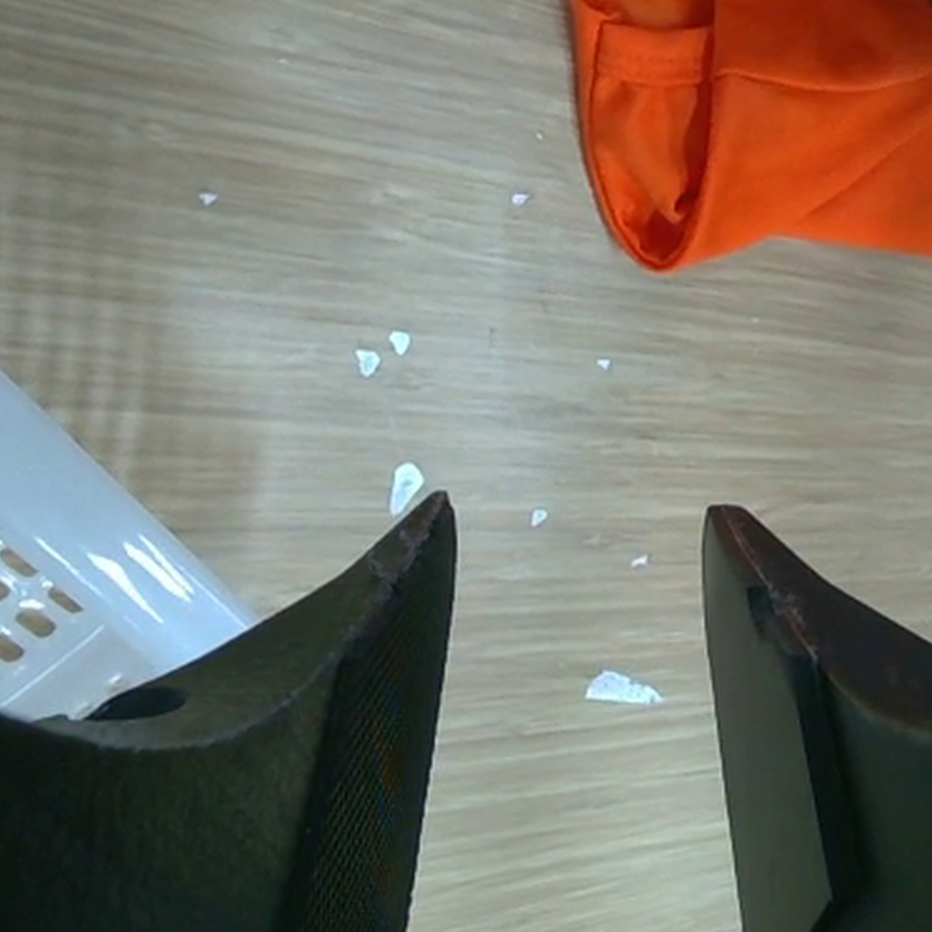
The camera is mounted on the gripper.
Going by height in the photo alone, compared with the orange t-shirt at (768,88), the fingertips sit lower.
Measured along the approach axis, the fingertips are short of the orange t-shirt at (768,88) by 15 cm.
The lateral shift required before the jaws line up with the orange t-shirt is 5 cm to the right.
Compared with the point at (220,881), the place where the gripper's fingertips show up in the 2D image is higher.
